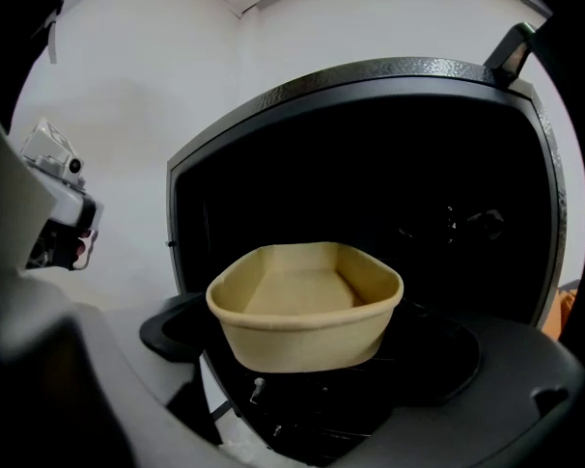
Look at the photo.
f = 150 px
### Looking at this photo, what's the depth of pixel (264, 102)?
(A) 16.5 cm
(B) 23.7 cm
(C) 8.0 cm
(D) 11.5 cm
(C)

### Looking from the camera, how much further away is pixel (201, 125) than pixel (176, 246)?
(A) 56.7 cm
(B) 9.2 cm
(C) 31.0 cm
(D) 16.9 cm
(C)

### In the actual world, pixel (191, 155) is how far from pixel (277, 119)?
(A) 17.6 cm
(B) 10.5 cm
(B)

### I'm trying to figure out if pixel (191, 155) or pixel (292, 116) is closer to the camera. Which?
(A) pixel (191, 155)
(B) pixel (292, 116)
(B)

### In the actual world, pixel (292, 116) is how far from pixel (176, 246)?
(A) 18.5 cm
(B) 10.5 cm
(A)

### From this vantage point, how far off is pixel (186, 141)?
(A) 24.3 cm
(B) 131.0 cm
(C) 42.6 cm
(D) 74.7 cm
(C)

